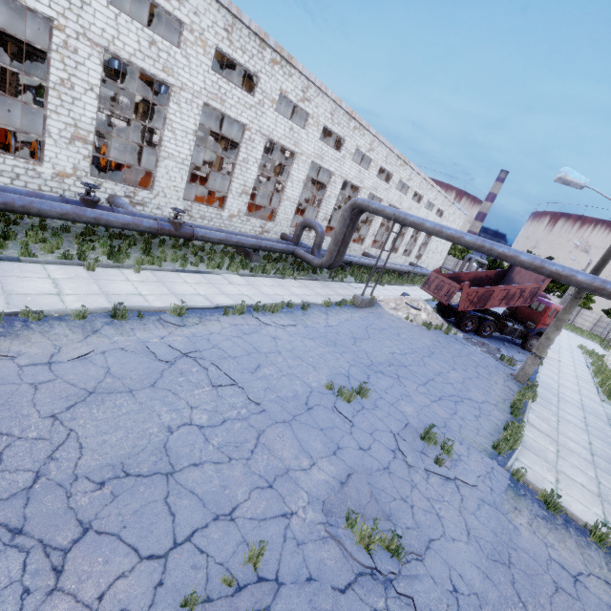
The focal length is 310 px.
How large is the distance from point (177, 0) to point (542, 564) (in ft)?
71.7

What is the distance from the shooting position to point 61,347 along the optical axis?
612 cm

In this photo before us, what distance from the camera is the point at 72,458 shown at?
4262 mm

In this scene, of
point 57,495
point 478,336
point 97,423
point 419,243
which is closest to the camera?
point 57,495

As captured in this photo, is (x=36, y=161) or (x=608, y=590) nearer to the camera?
(x=608, y=590)

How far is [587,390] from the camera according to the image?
17672mm

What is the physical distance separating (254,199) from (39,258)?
3066 centimetres

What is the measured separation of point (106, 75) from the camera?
84.2 feet

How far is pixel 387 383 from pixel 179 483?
22.5 feet

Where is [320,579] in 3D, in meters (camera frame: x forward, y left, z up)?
(3.98, -0.19, -3.57)

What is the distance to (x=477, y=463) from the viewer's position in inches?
296

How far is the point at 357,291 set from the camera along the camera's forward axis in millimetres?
20156

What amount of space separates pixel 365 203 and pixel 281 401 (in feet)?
40.9

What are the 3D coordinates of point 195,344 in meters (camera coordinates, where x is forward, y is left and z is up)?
(7.91, 2.86, -1.00)

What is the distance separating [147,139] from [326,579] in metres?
38.3

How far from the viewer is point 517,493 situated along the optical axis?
701 centimetres

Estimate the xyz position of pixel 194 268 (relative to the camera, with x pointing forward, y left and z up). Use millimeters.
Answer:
(13094, 4767, 1575)

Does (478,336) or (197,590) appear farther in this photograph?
(478,336)

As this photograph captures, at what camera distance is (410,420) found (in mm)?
8211

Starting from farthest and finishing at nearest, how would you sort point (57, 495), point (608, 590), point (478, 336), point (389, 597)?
point (478, 336) → point (608, 590) → point (389, 597) → point (57, 495)

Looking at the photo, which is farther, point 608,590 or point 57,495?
point 608,590

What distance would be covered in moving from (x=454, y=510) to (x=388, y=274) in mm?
26347

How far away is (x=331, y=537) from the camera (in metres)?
4.49
